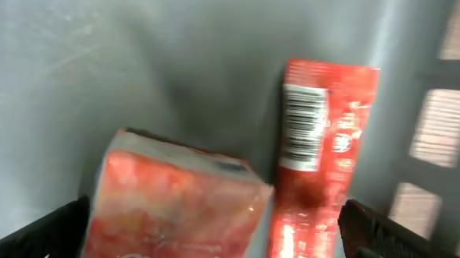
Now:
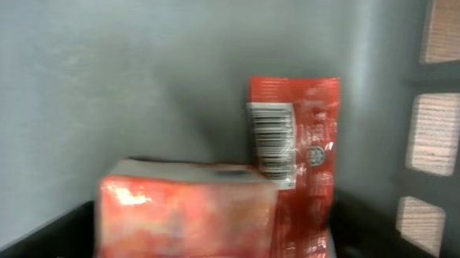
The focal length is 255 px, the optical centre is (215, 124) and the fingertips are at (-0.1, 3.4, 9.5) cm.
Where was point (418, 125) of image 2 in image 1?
[429, 116]
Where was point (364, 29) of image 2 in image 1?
[385, 19]
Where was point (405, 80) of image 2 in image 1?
[418, 73]
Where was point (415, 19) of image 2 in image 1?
[437, 14]
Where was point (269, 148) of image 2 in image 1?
[298, 130]
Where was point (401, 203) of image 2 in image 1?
[399, 187]
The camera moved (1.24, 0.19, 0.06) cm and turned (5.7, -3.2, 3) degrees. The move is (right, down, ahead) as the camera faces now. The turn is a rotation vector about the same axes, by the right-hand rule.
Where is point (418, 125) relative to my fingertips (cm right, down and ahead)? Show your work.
Match in image 1: (429, 116)
Lens distortion: small
With the camera's turn undone = (429, 116) rotated by (-5.7, 3.2, -3) degrees = (454, 129)
Shift in x = 454 - 418 = 36 px
Pixels from centre = 454 - 215 = 239 px
Depth = (focal length * move right - pixels from centre * move ahead) / shift = (255 * 1.24 - 239 * 0.06) / 36 = (316.2 - 14.34) / 36 = 301.86 / 36 = 8.4 cm
Right of the camera = (x - centre x) * depth / focal length = (418 - 215) * 8.4 / 255 = 6.7 cm
Down from the camera = (y - centre y) * depth / focal length = (125 - 124) * 8.4 / 255 = 0.0 cm
From the fingertips = (right, down, depth) - fingertips = (6.7, 0.0, 8.4) - (-0.1, 3.4, 9.5) = (6.8, -3.4, -1.1) cm
Would the fingertips close on that exact spot? no
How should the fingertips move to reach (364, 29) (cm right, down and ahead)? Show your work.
Match in image 1: (385, 19)
Lens distortion: small
With the camera's turn undone = (385, 19) rotated by (-5.7, 3.2, -3) degrees = (394, 35)
Shift in x = 394 - 364 = 30 px
Pixels from centre = 394 - 215 = 179 px
Depth = (focal length * move right - pixels from centre * move ahead) / shift = (255 * 1.24 - 179 * 0.06) / 30 = (316.2 - 10.74) / 30 = 305.46 / 30 = 10.2 cm
Right of the camera: about 6.1 cm
Down from the camera: about -3.9 cm
From the fingertips = (right, down, depth) - fingertips = (6.1, -3.9, 10.2) - (-0.1, 3.4, 9.5) = (6.2, -7.3, 0.7) cm
Would the fingertips close on that exact spot? no
